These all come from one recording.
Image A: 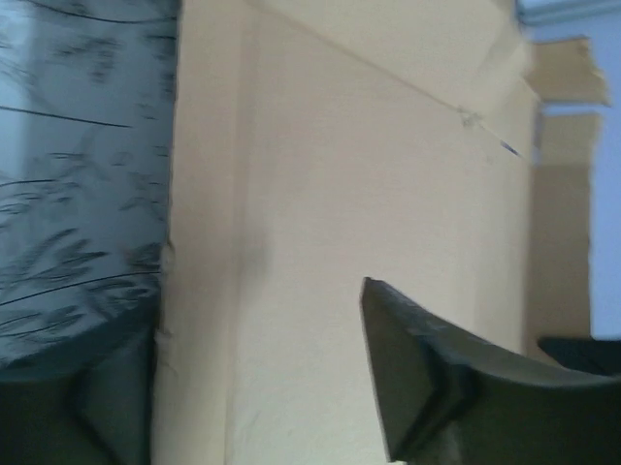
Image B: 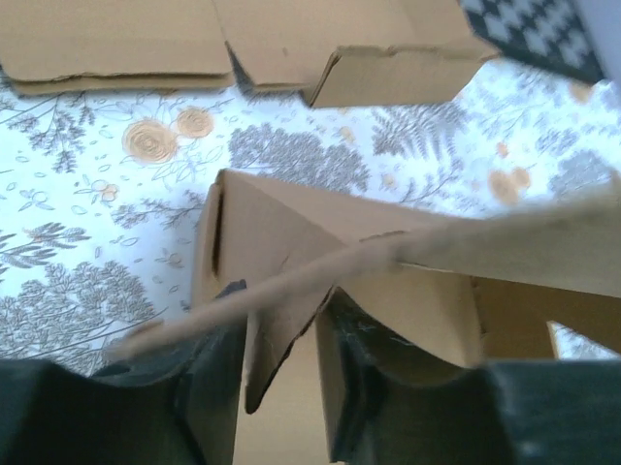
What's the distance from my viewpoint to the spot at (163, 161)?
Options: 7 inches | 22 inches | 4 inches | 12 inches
12 inches

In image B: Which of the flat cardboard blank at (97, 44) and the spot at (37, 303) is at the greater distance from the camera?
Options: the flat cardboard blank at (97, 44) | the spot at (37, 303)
the flat cardboard blank at (97, 44)

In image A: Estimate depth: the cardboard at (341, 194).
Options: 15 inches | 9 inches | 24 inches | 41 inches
9 inches

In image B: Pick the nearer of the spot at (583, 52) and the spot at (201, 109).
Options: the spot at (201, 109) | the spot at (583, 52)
the spot at (201, 109)

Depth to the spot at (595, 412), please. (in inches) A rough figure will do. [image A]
2 inches

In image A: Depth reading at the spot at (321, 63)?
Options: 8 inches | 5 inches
8 inches

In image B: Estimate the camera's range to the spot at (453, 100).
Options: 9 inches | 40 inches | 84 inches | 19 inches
19 inches

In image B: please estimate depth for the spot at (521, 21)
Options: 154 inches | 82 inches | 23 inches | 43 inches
23 inches

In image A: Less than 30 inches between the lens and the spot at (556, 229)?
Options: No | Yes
Yes

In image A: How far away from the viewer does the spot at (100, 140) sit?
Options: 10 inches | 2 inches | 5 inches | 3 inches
5 inches

